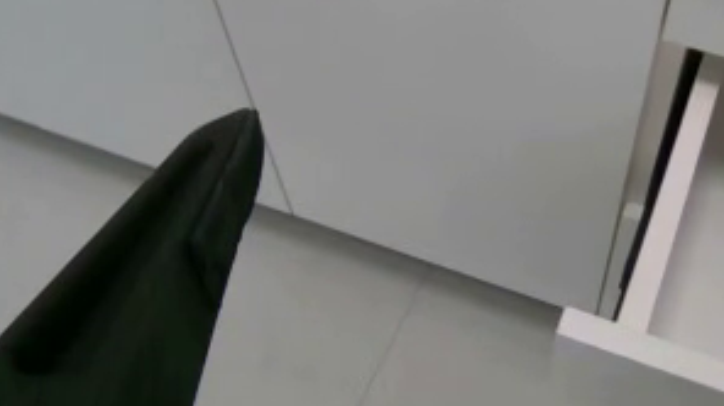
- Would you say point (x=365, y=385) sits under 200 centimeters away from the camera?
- Yes
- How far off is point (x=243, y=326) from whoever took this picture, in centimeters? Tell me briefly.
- Point (x=243, y=326) appears at a camera distance of 105.2 centimeters.
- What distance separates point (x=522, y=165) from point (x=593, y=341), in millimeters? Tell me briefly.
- The 3D distance between point (x=522, y=165) and point (x=593, y=341) comes to 304 millimeters.
